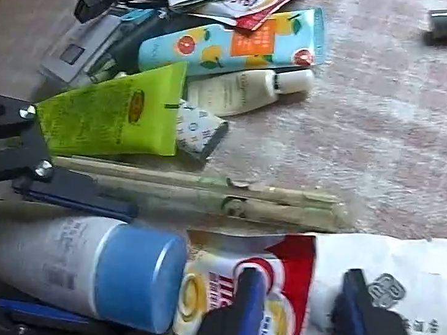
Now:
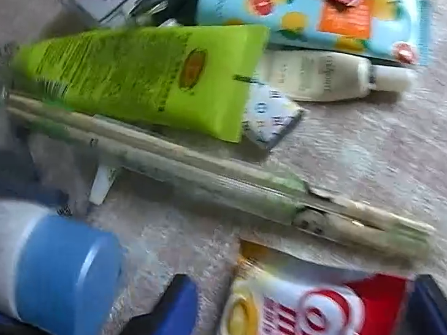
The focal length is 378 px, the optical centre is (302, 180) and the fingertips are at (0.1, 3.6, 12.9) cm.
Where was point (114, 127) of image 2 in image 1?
[87, 162]
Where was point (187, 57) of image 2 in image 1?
[131, 98]
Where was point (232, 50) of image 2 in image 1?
[161, 85]
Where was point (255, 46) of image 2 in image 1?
[178, 79]
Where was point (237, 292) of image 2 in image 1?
[188, 272]
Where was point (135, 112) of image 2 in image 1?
[101, 148]
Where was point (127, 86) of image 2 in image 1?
[93, 129]
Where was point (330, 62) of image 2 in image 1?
[244, 80]
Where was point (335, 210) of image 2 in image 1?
[253, 196]
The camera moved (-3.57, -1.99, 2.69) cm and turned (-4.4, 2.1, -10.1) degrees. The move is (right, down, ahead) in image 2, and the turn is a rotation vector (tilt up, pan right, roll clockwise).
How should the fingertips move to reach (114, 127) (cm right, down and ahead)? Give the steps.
In image 1: (87, 162)
Lens distortion: too large to triangulate
Estimated depth ~ 13.6 cm
Right of the camera ~ -7.5 cm
Down from the camera ~ -2.1 cm
Offset = (right, down, depth) - fingertips = (-7.5, -2.1, 13.6) - (0.1, 3.6, 12.9) = (-7.6, -5.7, 0.7) cm
Is that point where the fingertips would close? no
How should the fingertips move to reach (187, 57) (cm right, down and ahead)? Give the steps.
In image 1: (131, 98)
Lens distortion: too large to triangulate
Estimated depth ~ 13.4 cm
Right of the camera ~ -4.4 cm
Down from the camera ~ -4.7 cm
Offset = (right, down, depth) - fingertips = (-4.4, -4.7, 13.4) - (0.1, 3.6, 12.9) = (-4.5, -8.3, 0.5) cm
Is that point where the fingertips would close? no
